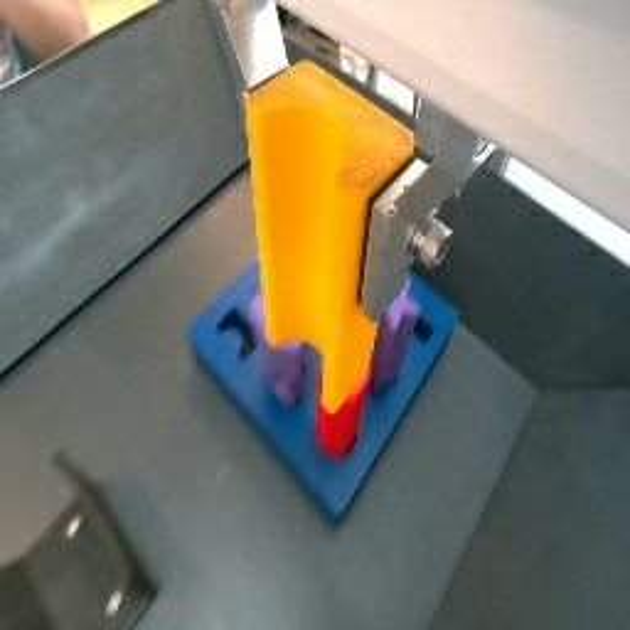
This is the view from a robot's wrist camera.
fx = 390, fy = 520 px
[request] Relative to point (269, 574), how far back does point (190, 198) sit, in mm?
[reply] 199
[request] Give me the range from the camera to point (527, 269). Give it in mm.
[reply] 430
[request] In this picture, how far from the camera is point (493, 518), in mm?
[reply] 394
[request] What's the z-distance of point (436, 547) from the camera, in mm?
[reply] 394
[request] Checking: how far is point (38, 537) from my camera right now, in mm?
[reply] 394
